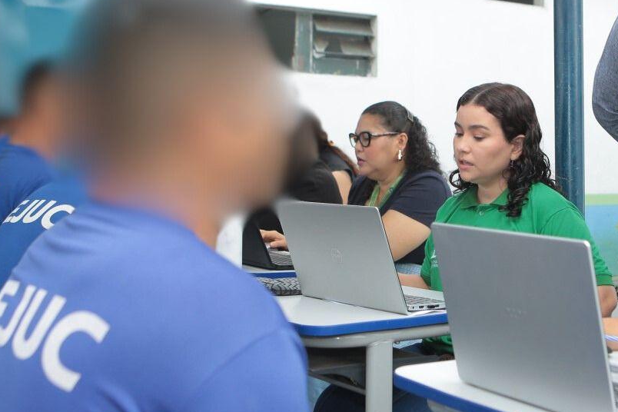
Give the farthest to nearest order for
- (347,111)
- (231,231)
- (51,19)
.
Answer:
(347,111), (231,231), (51,19)

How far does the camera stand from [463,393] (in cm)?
161

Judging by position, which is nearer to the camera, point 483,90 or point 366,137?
point 483,90

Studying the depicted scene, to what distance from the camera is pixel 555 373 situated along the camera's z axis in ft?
4.61

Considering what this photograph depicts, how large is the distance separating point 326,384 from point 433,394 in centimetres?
196

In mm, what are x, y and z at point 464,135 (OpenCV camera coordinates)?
(465, -210, 2848)

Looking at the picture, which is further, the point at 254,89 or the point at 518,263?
the point at 518,263

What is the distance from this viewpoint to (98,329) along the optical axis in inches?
34.2

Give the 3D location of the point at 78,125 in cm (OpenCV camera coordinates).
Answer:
(-19, -7, 85)

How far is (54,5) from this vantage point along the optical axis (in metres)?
0.83

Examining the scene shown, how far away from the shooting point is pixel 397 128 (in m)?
3.67

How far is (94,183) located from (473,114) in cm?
208

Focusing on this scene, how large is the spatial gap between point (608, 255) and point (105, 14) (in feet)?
27.2

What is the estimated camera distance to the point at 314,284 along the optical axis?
2.84 m

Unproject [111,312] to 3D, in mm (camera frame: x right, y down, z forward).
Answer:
(-170, 92, 867)

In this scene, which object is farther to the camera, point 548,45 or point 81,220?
point 548,45

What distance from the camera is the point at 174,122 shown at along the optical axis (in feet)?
2.79

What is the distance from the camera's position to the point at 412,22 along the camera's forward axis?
7.61 metres

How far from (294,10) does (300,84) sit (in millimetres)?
5965

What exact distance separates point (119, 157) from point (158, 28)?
120 millimetres

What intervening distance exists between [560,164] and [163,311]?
2.33 meters

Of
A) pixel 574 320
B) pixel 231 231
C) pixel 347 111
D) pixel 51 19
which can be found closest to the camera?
pixel 51 19

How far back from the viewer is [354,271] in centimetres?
260
